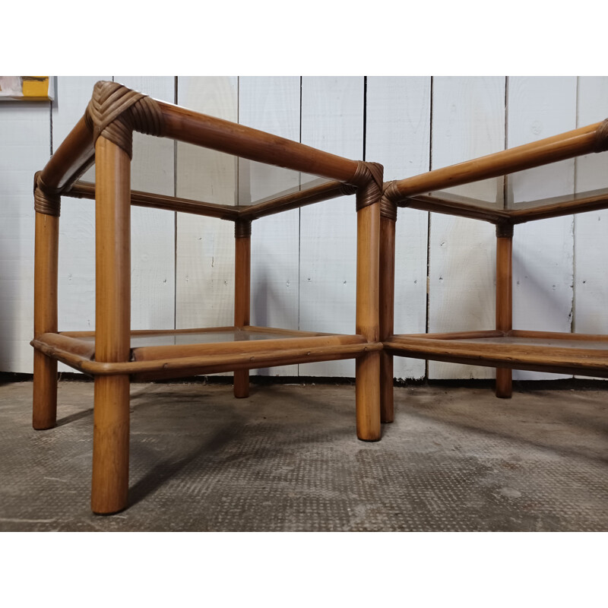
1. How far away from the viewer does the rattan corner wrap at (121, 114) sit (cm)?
Its depth is about 42.9 centimetres.
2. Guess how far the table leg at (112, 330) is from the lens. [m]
0.434 metres, roughly.
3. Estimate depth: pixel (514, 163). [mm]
Looks like 539 millimetres.
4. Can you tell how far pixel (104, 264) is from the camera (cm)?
Roughly 43.3 centimetres from the viewpoint.
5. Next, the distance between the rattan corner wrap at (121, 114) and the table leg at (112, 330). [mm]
That's roughly 221 millimetres.
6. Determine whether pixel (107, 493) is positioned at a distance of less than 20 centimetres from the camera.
no
